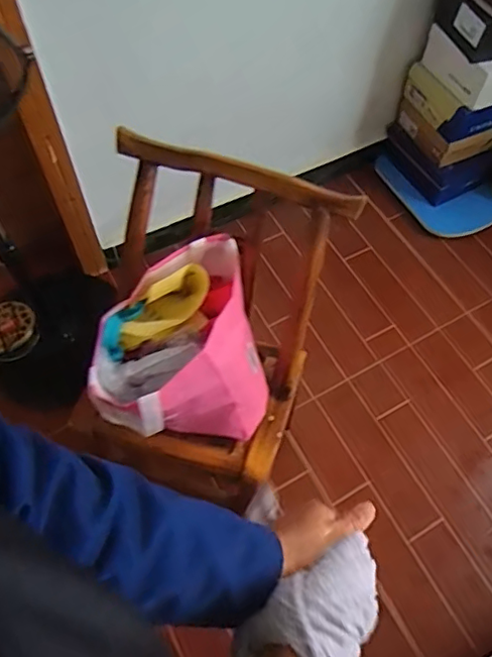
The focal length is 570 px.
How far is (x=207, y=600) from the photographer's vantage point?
438mm

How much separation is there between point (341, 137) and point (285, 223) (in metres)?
0.292

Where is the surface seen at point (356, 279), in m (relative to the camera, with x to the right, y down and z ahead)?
(0.309, -0.139, 1.578)

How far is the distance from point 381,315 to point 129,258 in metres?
0.716

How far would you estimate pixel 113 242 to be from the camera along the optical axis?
1539mm

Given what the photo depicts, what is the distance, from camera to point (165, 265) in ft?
3.090

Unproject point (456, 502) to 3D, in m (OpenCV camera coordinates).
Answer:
(0.470, 0.383, 1.303)

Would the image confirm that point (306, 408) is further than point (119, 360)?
Yes

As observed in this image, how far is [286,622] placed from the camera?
0.409m

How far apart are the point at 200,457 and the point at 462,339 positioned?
82.1 centimetres

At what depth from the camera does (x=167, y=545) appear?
1.365ft

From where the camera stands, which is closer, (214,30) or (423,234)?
(214,30)

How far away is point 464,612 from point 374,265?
85.0cm

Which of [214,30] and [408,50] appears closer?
[214,30]

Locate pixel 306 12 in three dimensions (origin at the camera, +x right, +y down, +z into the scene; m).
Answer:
(0.121, -0.633, 1.077)

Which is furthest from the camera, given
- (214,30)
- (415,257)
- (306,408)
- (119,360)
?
(415,257)

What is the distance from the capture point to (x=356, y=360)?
4.763 ft

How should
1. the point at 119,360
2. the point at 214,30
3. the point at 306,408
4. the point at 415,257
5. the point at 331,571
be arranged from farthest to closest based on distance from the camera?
the point at 415,257 > the point at 306,408 > the point at 214,30 > the point at 119,360 > the point at 331,571

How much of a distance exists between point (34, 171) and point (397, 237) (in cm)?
100.0

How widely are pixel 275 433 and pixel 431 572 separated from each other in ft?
1.664

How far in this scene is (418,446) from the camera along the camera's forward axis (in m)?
1.361

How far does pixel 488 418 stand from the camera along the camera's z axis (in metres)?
1.390

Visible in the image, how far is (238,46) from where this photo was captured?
1.062 metres
